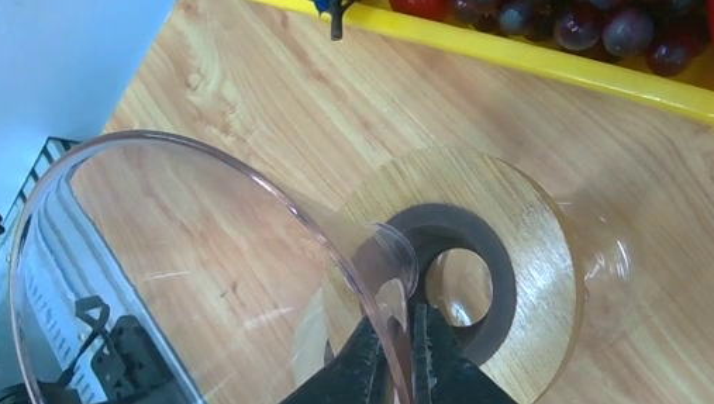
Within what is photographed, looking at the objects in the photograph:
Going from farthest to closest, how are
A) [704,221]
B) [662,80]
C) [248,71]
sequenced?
[248,71] → [704,221] → [662,80]

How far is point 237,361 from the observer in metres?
0.18

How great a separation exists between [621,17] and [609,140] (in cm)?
8.2

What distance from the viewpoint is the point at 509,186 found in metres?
0.19

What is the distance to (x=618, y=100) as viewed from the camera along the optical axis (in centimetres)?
31.2

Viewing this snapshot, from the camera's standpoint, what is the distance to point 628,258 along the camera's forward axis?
0.994 feet

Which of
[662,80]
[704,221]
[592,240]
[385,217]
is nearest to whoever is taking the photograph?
[385,217]

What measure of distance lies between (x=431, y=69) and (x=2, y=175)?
18.17 inches

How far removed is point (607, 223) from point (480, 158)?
0.15m

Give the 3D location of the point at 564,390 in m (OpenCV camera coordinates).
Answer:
(0.114, 0.103, 0.317)

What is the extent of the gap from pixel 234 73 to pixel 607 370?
34.3 centimetres

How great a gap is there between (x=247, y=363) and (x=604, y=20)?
0.659 ft

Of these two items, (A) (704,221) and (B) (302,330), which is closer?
(B) (302,330)

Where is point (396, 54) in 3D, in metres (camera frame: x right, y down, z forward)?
(0.026, -0.095, 0.396)

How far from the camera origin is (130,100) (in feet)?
1.82

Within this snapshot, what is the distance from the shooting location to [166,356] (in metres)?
0.18

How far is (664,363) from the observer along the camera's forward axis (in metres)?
0.29

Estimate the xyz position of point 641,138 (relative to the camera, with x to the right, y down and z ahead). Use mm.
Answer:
(147, -33, 304)

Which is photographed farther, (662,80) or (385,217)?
(662,80)

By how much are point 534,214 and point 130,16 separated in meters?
0.49

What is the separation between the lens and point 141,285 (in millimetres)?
170

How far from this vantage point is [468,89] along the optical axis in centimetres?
36.4

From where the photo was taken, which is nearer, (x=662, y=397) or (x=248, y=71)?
(x=662, y=397)
